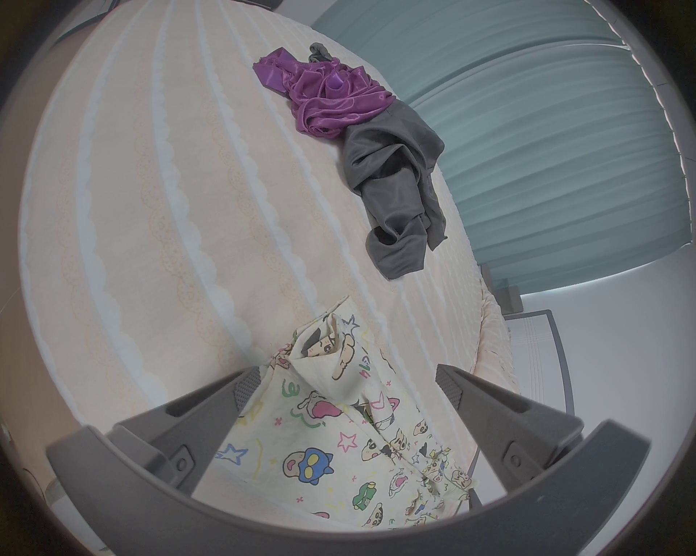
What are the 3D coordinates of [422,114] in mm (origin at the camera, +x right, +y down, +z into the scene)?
(561, -1208, 1052)

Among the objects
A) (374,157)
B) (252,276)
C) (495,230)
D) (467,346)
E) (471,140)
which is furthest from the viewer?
(495,230)

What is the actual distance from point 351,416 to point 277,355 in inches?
4.01

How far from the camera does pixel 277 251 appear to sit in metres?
0.171

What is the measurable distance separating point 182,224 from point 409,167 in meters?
0.314

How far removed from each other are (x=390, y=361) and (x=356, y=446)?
4.75 inches

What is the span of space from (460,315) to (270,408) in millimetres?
598

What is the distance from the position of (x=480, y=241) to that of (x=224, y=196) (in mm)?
1648

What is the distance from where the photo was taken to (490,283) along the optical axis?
1.311m

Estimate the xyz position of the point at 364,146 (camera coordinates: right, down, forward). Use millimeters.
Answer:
(25, -181, 227)

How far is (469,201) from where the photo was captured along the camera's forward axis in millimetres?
1190

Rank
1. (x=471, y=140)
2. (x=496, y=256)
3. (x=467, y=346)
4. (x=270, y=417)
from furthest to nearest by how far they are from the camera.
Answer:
(x=496, y=256)
(x=471, y=140)
(x=467, y=346)
(x=270, y=417)

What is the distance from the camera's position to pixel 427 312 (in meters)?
0.366

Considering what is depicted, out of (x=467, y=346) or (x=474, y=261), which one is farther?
(x=474, y=261)

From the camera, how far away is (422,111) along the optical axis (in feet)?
3.399

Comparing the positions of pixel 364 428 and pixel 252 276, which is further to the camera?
pixel 364 428

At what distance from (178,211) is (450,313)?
0.562m

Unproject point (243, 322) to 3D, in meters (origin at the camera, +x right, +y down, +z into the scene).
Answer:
(-0.082, 0.035, 0.136)

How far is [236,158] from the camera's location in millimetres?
154

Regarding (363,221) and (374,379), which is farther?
(363,221)

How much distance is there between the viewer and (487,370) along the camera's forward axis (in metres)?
0.544

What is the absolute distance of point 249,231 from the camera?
15.5 cm

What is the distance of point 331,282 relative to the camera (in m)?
0.209
